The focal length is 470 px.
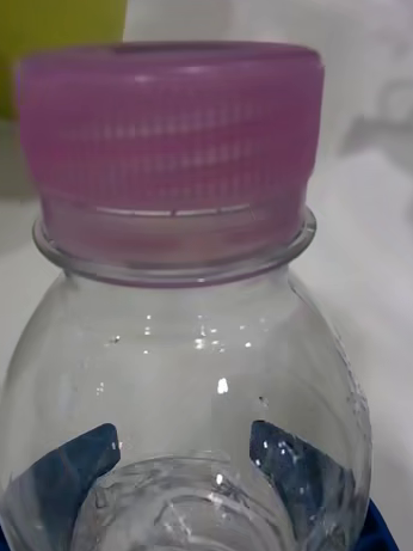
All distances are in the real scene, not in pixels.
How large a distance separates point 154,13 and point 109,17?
191 millimetres

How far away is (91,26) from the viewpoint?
382mm

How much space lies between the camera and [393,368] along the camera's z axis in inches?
15.11

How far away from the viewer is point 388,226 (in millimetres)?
461

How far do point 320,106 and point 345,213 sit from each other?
0.13 meters

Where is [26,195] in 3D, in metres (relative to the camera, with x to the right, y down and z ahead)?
(-0.155, -0.069, 0.402)

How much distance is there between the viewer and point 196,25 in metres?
0.56

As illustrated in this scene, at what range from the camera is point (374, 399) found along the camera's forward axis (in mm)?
367

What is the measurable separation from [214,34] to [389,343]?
0.40 metres

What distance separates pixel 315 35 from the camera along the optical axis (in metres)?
0.59

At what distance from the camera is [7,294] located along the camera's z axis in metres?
0.35

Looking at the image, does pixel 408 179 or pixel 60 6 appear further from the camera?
pixel 408 179

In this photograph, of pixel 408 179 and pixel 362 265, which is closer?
pixel 362 265

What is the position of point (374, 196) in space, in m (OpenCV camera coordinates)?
(0.167, -0.078, 0.477)

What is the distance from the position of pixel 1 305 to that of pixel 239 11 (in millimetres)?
465

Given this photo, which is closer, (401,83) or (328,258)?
(328,258)

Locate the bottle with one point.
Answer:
(180, 392)

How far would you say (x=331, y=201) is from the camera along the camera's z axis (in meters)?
0.46
